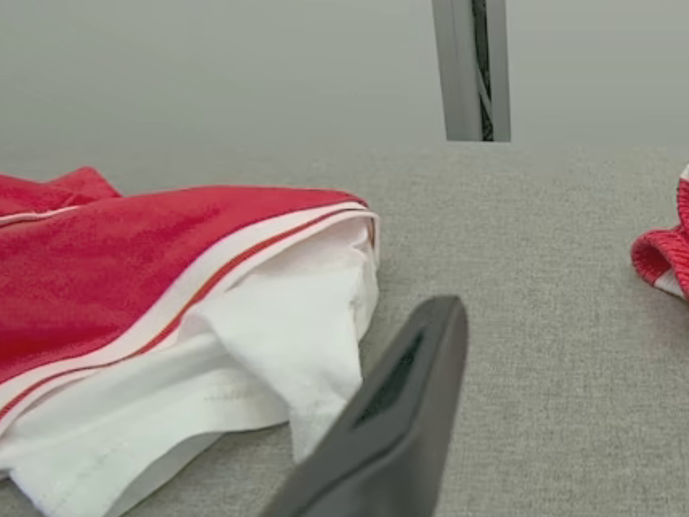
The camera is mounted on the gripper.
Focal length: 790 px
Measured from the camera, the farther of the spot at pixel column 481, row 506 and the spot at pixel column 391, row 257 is the spot at pixel column 391, row 257.
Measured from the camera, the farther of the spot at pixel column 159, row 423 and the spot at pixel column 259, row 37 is the spot at pixel column 259, row 37.
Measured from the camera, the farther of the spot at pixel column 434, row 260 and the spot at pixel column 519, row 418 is the spot at pixel column 434, row 260.
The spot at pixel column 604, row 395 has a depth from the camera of 26.1 cm.
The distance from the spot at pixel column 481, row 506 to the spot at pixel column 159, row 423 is 9.7 cm.
